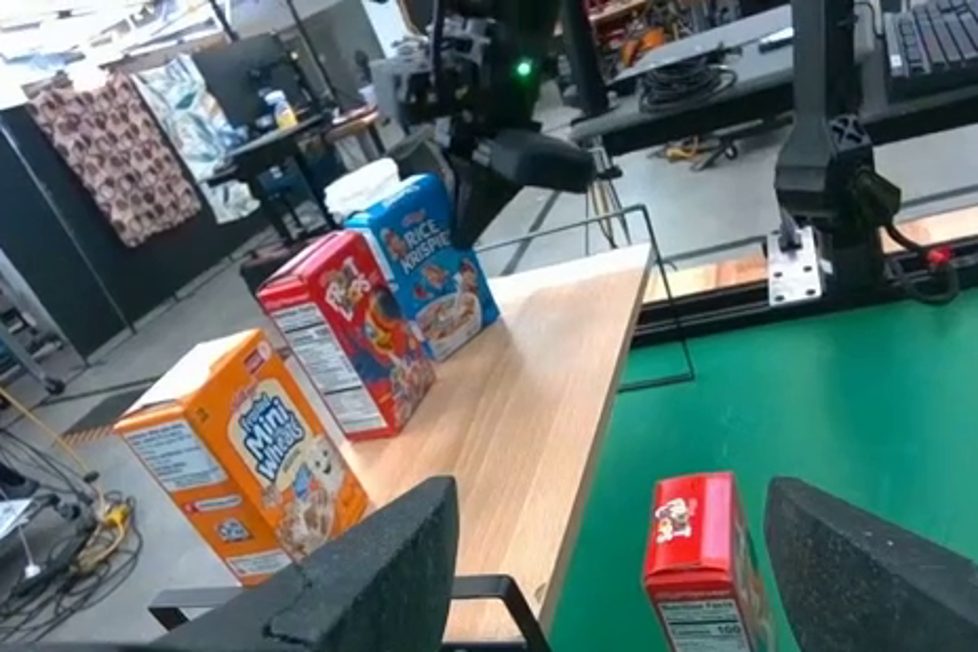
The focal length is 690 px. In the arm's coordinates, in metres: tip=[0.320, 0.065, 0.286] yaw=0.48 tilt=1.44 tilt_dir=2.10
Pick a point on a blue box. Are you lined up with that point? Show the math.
Blue box: pixel (435, 275)
Where the gripper would land if it went straight down: below the image
Gap right in the image ≈ -0.130 m
Gap up in the image ≈ 0.418 m
Image right, in the arm's axes = (cos(yaw), sin(yaw)) = (cos(0.48), sin(0.48)) = (0.887, 0.462)
Image up, in the arm's axes = (-sin(yaw), cos(yaw)) = (-0.462, 0.887)
Move = gap right × image right + gap up × image up = -0.130 × (0.887, 0.462) + 0.418 × (-0.462, 0.887) = (-0.308, 0.311) m
Target = tip + move = (0.320, 0.065) + (-0.308, 0.311) = (0.012, 0.376) m
Distance to move = √((-0.308)² + 0.311²) = 0.438 m
Lined up (within 0.02 m)? 0.438 ≥ 0.02, so no
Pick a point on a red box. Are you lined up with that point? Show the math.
Red box: pixel (327, 298)
Where the gripper would land if it went straight down: below the image
Gap right in the image ≈ -0.168 m
Gap up in the image ≈ 0.308 m
Image right, in the arm's axes = (cos(yaw), sin(yaw)) = (cos(0.48), sin(0.48)) = (0.887, 0.462)
Image up, in the arm's axes = (-sin(yaw), cos(yaw)) = (-0.462, 0.887)
Move = gap right × image right + gap up × image up = -0.168 × (0.887, 0.462) + 0.308 × (-0.462, 0.887) = (-0.291, 0.196) m
Target = tip + move = (0.320, 0.065) + (-0.291, 0.196) = (0.029, 0.261) m
Distance to move = √((-0.291)² + 0.196²) = 0.351 m
Lined up (within 0.02 m)? 0.351 ≥ 0.02, so no
